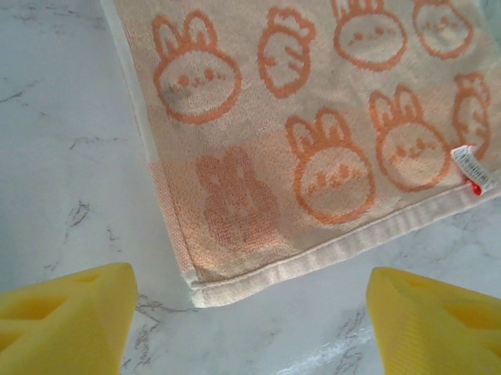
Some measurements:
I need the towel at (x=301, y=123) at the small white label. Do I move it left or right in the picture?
right
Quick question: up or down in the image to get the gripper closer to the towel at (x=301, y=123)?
up
